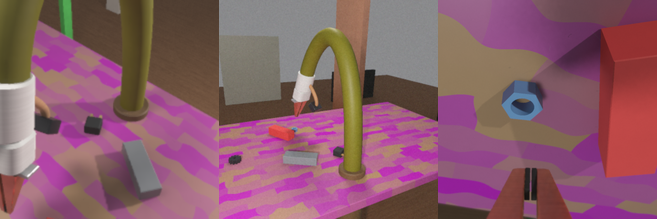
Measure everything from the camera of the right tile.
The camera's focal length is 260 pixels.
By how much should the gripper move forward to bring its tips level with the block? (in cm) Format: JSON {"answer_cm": 4.1}
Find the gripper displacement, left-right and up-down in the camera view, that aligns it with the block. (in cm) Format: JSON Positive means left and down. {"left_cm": -6.0, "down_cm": -2.1}
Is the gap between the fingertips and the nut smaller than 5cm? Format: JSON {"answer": false}
